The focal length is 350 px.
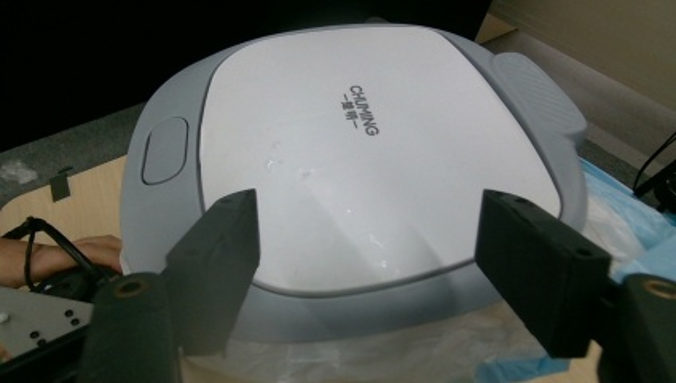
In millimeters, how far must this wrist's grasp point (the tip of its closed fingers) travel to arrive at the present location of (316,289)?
32

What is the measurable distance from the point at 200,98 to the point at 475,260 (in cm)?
15.2

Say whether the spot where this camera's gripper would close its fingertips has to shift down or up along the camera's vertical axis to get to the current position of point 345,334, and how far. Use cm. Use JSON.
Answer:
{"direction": "down", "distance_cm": 4.2}

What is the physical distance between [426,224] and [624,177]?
5.312ft

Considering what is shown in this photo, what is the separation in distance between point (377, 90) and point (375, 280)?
10.1 cm

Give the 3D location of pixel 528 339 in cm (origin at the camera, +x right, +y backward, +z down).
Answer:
(8.1, -14.6, 6.3)

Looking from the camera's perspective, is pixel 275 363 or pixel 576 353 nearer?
pixel 576 353

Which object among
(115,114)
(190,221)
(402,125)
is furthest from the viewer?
(115,114)

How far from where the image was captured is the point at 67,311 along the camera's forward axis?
241 millimetres

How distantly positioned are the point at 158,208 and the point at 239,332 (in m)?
0.063

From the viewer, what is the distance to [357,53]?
0.197m

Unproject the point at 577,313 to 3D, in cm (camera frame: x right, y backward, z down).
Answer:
(4.8, -6.9, 2.4)

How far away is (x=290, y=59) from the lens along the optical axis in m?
0.196

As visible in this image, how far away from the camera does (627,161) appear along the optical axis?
138.7 cm

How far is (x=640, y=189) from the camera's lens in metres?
0.879

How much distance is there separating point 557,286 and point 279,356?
0.300 feet

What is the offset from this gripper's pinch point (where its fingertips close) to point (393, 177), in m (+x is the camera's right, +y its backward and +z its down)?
(0.014, -0.031, -0.012)

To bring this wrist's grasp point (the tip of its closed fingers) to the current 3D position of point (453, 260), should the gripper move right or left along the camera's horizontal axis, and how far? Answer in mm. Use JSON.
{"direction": "right", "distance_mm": 33}

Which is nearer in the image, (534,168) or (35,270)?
(534,168)

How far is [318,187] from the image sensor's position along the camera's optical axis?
14.1 cm

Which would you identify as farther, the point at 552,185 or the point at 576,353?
the point at 552,185

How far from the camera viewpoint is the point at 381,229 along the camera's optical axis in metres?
0.130

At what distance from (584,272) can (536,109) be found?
4.93 inches

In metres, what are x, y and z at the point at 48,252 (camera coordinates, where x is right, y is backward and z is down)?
(-0.234, -0.279, 0.050)

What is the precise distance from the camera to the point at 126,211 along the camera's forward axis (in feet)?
0.479

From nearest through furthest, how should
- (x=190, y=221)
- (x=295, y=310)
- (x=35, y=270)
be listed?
1. (x=295, y=310)
2. (x=190, y=221)
3. (x=35, y=270)

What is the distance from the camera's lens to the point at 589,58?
54.86 inches
